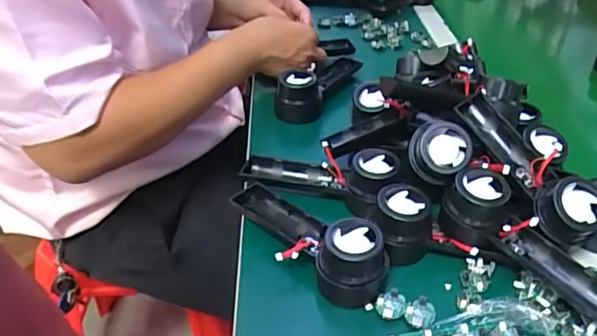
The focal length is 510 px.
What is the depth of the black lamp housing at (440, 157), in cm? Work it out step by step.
Opposite edges: (440, 120), (440, 186)
Actual span ≈ 6.0 cm
Span in the image = 186 - 120 = 66 px
Distance = focal length · actual span / span in the image = 510 · 6.0 / 66 = 46.4 cm
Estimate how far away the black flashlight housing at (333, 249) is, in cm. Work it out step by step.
Opposite edges: (249, 184), (379, 295)
Actual span ≈ 14.8 cm
Span in the image = √((379 - 249)² + (295 - 184)²) = 171 px
Distance = focal length · actual span / span in the image = 510 · 14.8 / 171 = 44.1 cm
